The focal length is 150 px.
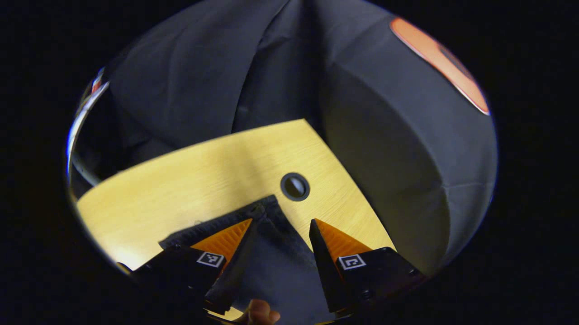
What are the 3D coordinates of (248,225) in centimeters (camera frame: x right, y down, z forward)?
(-4.2, 7.0, 13.3)

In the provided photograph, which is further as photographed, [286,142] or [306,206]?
[286,142]

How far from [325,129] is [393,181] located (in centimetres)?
21.9

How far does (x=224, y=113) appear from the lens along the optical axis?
483 millimetres

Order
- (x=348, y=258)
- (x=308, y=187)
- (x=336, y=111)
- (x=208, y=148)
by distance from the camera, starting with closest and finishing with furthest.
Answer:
(x=348, y=258) → (x=208, y=148) → (x=308, y=187) → (x=336, y=111)

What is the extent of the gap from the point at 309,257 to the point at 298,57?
0.520 m

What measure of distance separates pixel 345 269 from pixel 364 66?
0.333m

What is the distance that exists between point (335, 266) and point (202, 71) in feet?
1.953

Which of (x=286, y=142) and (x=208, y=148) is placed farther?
(x=286, y=142)

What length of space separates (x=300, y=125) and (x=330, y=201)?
0.216 m

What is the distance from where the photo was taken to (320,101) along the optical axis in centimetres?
32.9

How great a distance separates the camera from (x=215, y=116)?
48.8 cm

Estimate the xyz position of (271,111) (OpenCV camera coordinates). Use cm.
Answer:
(-6.0, -21.1, 47.1)

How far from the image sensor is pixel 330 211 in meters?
0.250

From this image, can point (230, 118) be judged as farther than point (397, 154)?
Yes

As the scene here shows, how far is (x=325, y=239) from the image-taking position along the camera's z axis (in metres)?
0.098

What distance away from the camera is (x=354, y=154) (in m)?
0.307

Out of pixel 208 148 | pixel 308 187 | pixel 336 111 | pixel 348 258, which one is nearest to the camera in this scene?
pixel 348 258

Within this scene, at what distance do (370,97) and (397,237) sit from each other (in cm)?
41.9

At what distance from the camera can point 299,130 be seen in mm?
335

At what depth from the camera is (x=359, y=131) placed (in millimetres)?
271

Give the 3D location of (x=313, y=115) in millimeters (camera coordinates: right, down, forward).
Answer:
(68, -153, 369)

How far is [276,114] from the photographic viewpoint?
467 millimetres
